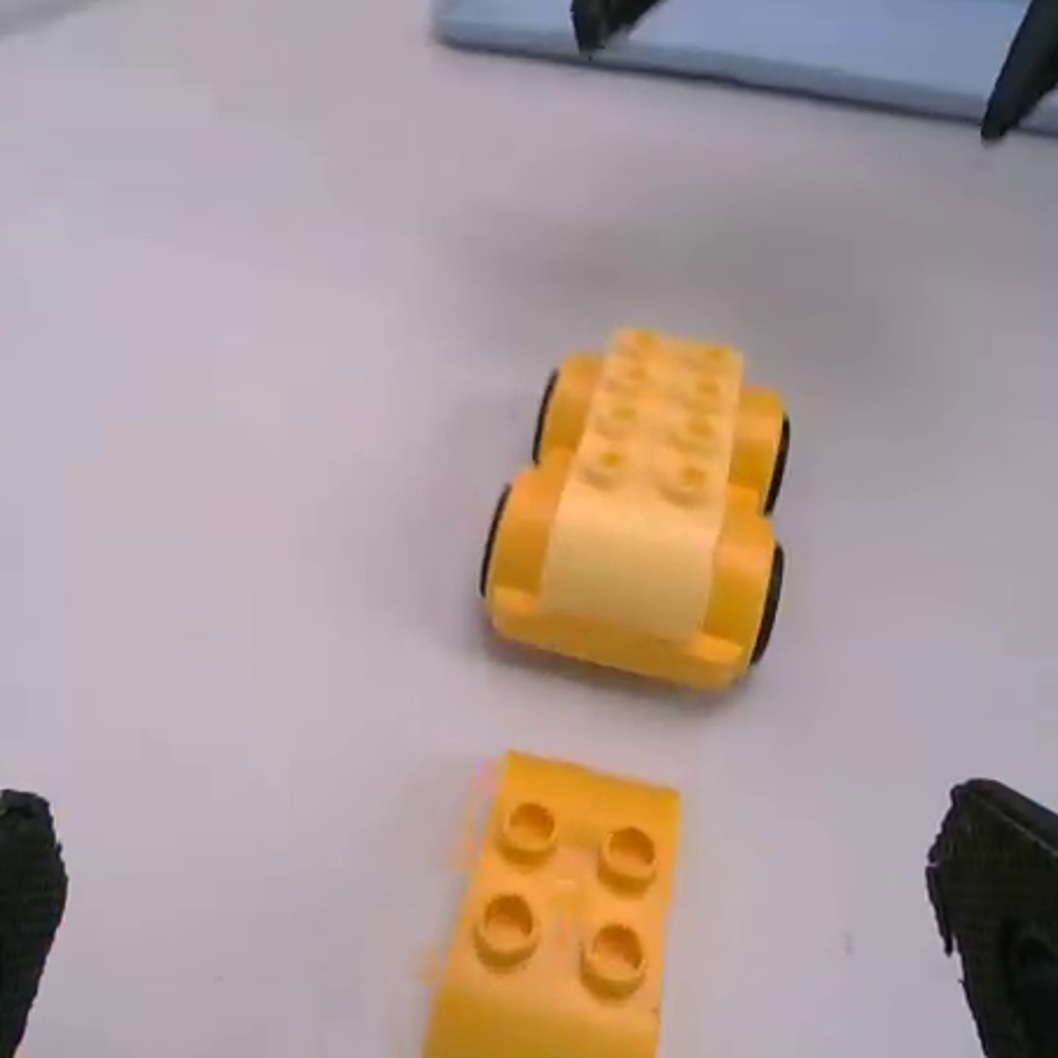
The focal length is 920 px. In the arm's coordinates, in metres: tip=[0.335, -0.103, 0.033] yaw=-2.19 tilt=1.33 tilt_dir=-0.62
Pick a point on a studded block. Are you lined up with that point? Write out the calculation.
Studded block: at (559, 921)
Going straight down, the gripper lands at: (505, 1024)
Gap right in the picture ≈ 0.009 m
Gap up in the picture ≈ 0.014 m
Picture right, in the arm's axes = (cos(yaw), sin(yaw)) = (cos(-2.19), sin(-2.19)) = (-0.580, -0.814)
Picture up, in the arm's axes = (-sin(yaw), cos(yaw)) = (0.814, -0.580)
Move = gap right × picture right + gap up × picture up = 0.009 × (-0.580, -0.814) + 0.014 × (0.814, -0.580) = (0.006, -0.015) m
Goal = tip + move = (0.335, -0.103) + (0.006, -0.015) = (0.341, -0.118) m
Length of the move = √(0.006² + (-0.015)²) = 0.016 m
Lined up (within 0.02 m)? 0.016 < 0.02, so yes
